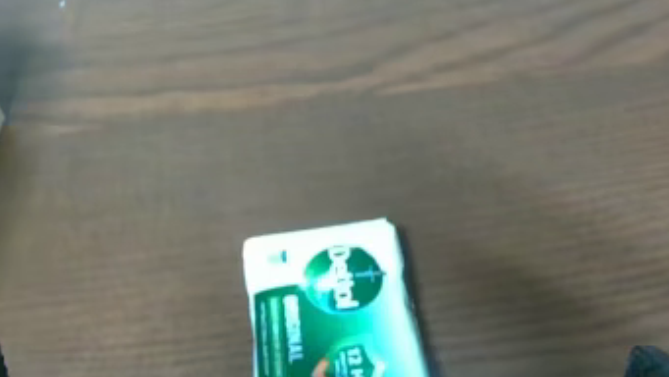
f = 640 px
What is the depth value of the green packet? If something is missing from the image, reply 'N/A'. 0.200 m
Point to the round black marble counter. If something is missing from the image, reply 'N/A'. N/A
